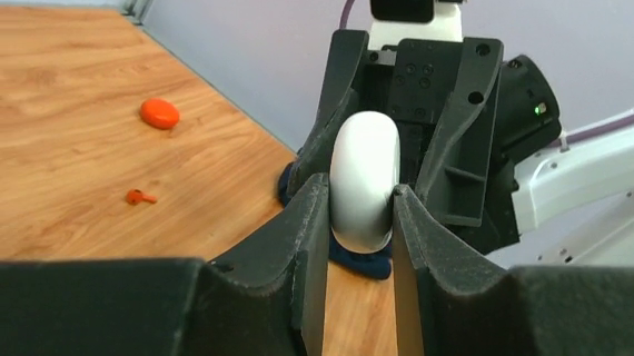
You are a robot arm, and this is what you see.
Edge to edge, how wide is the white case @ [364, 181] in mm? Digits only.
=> 21
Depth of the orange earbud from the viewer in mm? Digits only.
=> 443
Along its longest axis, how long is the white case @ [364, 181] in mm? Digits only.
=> 46
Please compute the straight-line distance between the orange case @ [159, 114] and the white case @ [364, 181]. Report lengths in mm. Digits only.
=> 509
